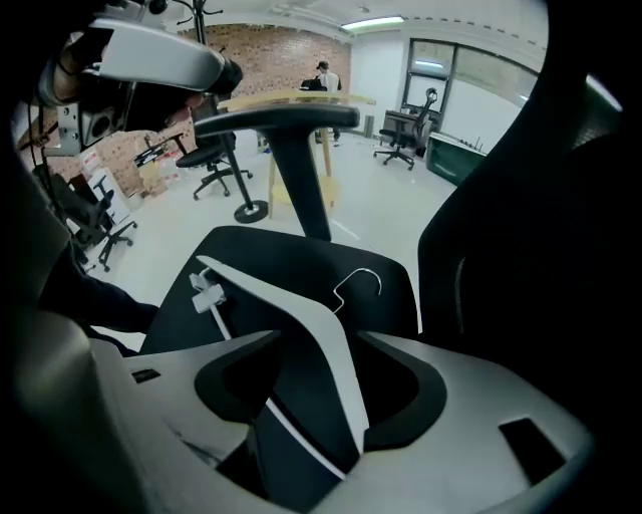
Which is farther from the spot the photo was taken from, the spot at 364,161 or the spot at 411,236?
The spot at 364,161.

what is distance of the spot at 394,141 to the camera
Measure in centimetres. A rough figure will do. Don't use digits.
Two hundred fifty-four centimetres.

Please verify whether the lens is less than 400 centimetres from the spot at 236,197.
Yes.

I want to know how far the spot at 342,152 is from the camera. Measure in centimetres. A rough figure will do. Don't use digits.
Three hundred thirty centimetres.

